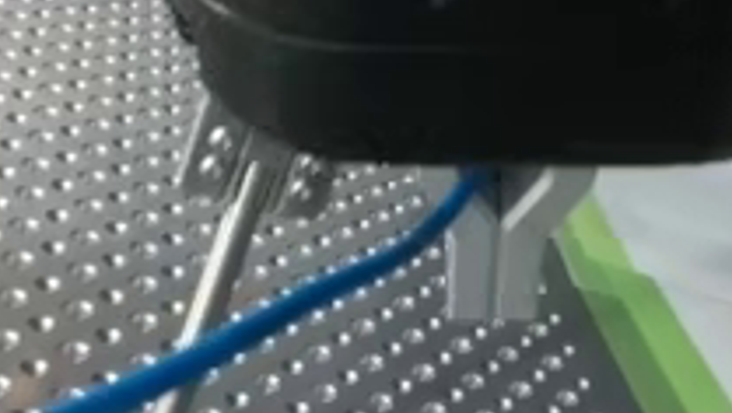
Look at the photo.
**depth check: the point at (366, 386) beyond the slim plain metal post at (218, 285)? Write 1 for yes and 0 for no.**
1

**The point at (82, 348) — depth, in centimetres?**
32.9cm.

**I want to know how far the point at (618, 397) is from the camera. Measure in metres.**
0.408m.

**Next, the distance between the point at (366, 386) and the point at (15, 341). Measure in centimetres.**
11.3cm.

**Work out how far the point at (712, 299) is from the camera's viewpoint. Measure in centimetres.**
51.5cm.

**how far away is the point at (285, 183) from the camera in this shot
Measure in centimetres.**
22.7cm.

